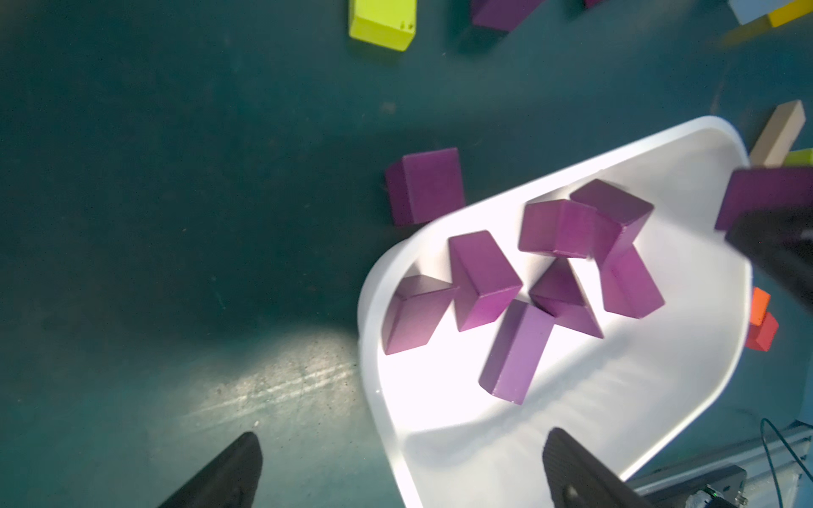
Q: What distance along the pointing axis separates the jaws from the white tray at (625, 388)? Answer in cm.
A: Around 8.4 cm
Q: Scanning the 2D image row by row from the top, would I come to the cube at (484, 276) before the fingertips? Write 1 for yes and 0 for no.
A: 1
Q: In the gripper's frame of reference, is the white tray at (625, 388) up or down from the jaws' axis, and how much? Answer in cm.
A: Down 7.0 cm
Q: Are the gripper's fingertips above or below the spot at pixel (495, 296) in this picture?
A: Below
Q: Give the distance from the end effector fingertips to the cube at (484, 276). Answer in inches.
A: Around 3.5 in
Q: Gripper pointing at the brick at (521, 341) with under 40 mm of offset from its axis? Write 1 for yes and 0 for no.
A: 0
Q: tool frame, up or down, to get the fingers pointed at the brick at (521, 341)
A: Down
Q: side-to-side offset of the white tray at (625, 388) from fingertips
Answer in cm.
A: Right 15.9 cm
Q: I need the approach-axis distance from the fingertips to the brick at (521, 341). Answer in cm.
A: Around 8.2 cm
